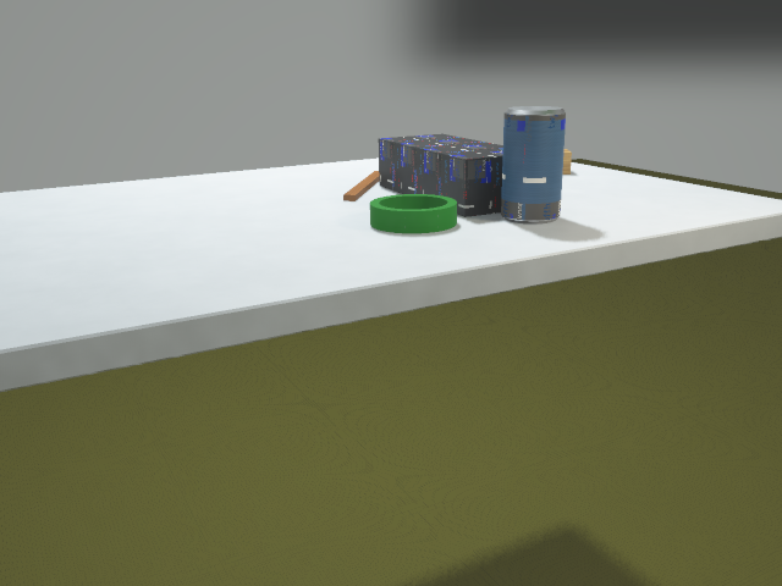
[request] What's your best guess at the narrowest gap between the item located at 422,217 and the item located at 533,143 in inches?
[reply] 2.1
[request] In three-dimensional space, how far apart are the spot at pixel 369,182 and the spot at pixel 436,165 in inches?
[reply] 6.5
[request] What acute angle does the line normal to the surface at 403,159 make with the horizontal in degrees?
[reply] 0
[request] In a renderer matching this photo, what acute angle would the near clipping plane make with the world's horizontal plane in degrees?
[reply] 72
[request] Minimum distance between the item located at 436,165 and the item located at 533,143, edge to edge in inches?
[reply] 0.3
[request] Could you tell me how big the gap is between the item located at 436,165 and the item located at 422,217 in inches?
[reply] 0.7
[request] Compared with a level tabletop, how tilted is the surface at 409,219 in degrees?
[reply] 90
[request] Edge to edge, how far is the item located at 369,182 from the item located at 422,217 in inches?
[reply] 4.0
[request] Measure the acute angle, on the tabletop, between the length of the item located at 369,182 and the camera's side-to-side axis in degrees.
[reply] 79
